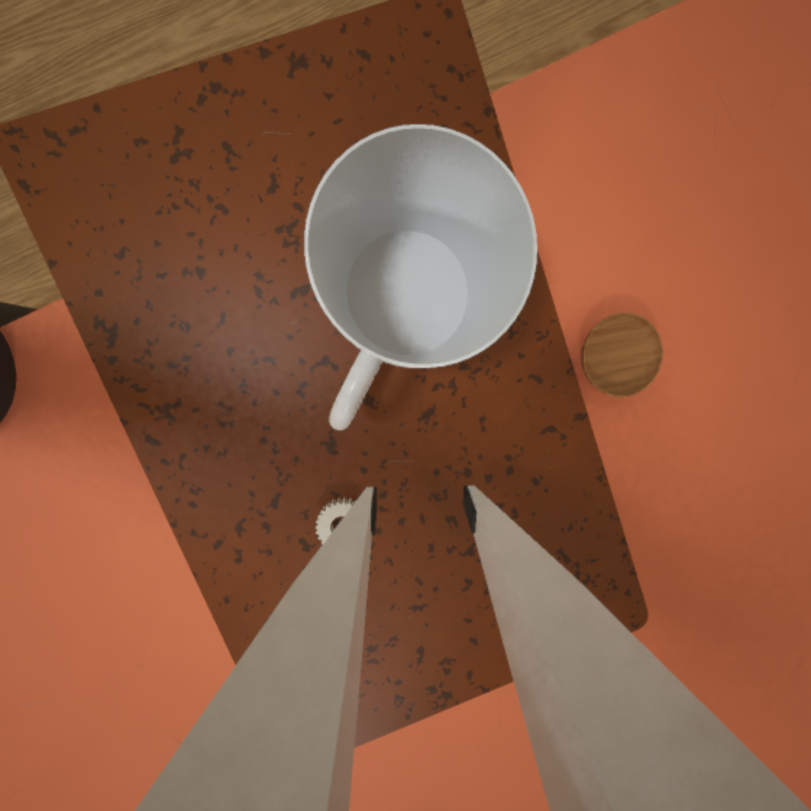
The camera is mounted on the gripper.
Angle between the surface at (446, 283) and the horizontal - 0°
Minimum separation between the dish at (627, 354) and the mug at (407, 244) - 7.2 cm
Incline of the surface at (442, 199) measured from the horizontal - 83°
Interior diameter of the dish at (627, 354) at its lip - 5.0 cm
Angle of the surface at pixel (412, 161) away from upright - 2°
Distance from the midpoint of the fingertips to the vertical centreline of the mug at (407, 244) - 10.2 cm
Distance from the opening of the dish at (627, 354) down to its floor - 0.6 cm
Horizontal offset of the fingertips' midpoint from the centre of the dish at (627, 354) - 14.8 cm
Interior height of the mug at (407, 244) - 7.0 cm
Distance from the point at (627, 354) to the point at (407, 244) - 15.4 cm
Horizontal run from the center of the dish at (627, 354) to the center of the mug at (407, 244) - 13.8 cm
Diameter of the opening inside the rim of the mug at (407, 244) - 8.7 cm
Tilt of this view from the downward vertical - 7°
